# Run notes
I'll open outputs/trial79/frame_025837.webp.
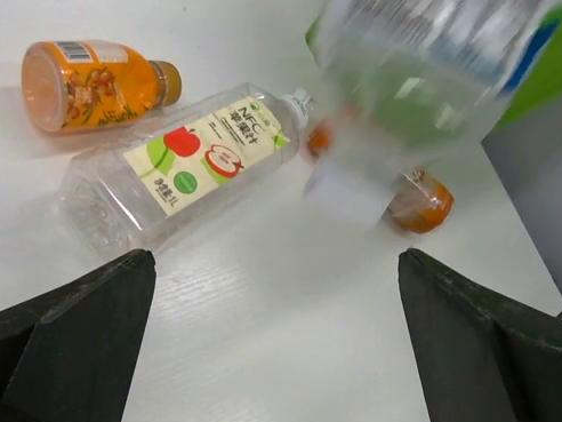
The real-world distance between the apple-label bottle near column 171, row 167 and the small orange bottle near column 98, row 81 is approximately 3 inches.
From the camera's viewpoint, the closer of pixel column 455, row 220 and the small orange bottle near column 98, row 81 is the small orange bottle near column 98, row 81.
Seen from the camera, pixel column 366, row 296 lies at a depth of 18 inches.
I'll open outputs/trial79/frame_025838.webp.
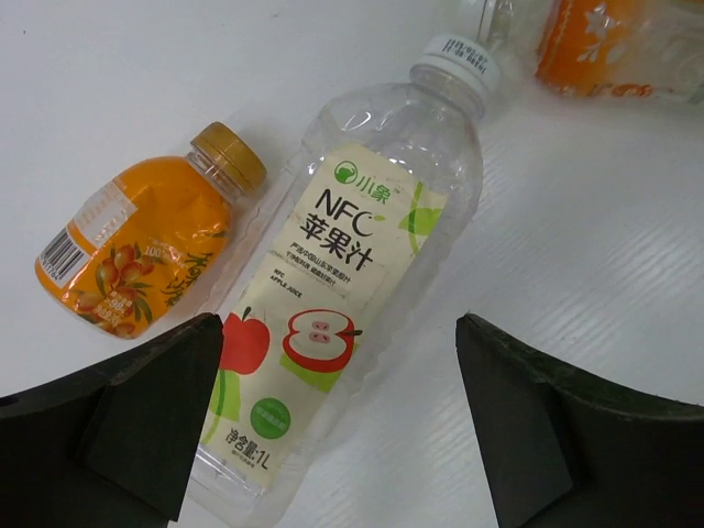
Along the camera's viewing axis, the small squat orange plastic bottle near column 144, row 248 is 8 inches out.
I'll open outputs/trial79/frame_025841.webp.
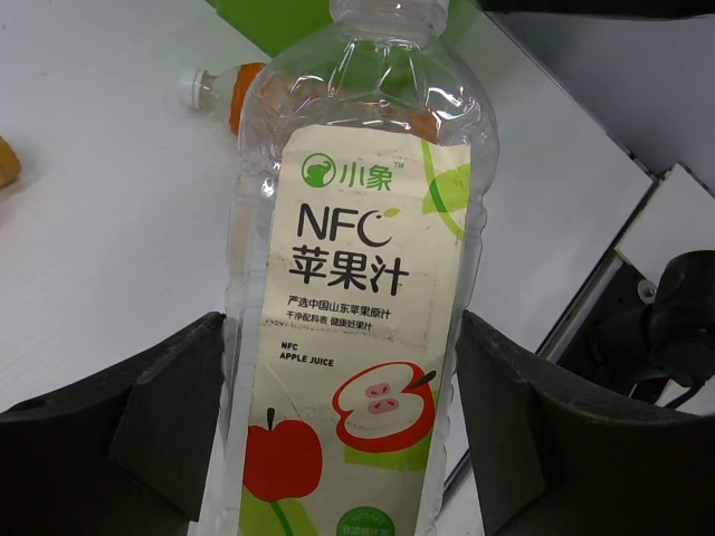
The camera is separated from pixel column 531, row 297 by 16 inches.
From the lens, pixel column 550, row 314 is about 16 inches away.
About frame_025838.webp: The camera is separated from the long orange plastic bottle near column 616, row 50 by 7 inches.
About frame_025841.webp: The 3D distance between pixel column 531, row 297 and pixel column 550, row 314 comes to 1 inch.
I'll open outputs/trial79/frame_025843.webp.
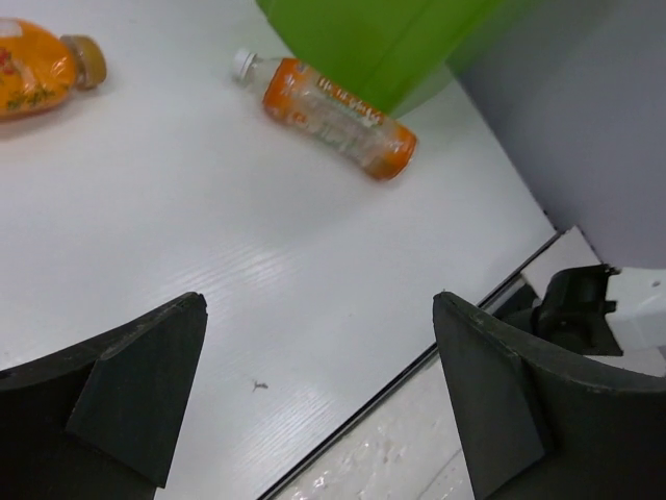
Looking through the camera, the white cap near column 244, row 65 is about 17 inches away.
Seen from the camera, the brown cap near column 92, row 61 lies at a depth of 13 inches.
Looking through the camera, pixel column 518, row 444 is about 3 inches away.
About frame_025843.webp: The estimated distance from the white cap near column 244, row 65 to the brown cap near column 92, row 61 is 6 inches.
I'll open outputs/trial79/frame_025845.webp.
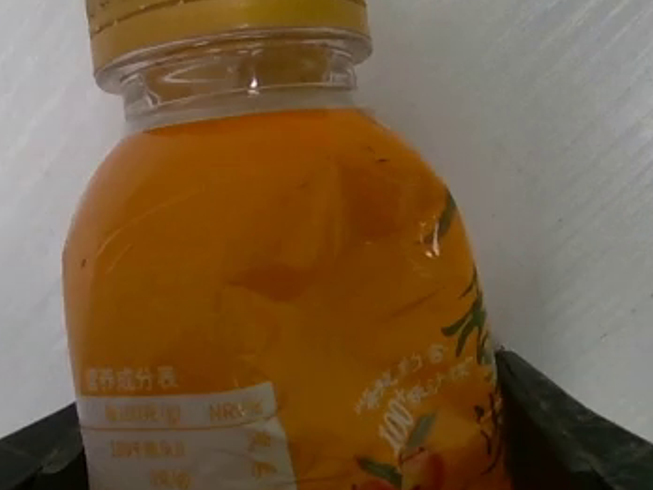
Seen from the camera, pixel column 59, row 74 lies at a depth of 5 inches.
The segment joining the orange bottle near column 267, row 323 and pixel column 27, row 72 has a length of 3 inches.
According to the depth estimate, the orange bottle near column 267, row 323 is 3 inches from the camera.
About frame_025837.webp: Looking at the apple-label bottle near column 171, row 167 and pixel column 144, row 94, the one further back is pixel column 144, row 94.
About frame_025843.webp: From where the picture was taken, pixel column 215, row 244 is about 15 inches away.
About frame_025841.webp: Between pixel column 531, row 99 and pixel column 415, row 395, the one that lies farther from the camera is pixel column 531, row 99.
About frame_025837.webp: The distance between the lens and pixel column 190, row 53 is 18 inches.
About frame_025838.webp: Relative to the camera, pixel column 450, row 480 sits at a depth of 9 inches.
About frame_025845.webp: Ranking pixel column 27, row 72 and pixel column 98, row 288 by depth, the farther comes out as pixel column 27, row 72.
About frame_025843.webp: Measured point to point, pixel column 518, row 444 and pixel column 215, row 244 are 13 inches apart.
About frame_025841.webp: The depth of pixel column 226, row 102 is 14 inches.
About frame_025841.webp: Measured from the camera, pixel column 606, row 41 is 21 inches away.
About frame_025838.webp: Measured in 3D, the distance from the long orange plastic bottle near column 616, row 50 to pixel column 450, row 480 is 9 inches.
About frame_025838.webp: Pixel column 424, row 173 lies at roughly 7 inches from the camera.
